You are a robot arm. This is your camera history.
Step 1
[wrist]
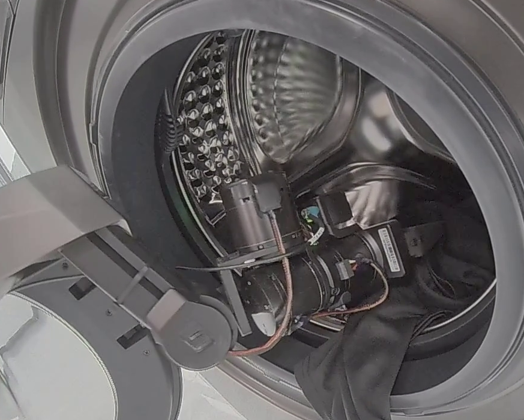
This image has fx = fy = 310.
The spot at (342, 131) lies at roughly 41.9cm from the camera.
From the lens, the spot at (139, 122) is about 23.4cm away.
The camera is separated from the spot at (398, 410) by 19.7cm.
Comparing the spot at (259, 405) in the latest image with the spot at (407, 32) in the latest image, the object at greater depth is the spot at (259, 405) in the latest image.
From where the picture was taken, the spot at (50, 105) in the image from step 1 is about 23.9cm away.
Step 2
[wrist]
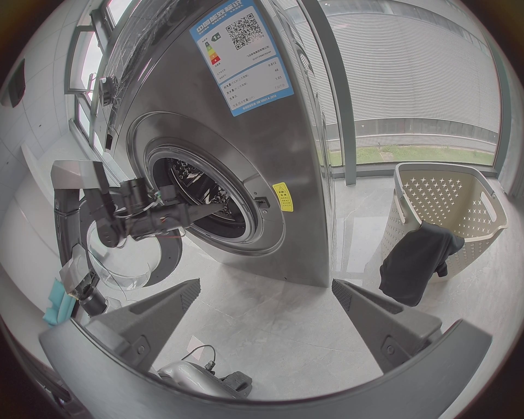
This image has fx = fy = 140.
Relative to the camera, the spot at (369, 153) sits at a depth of 74.0cm.
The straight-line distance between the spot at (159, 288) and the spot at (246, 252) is 86.3cm.
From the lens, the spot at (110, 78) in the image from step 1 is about 17.7cm away.
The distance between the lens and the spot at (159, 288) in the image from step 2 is 78.9cm.
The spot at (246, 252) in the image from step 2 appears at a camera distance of 45.6cm.
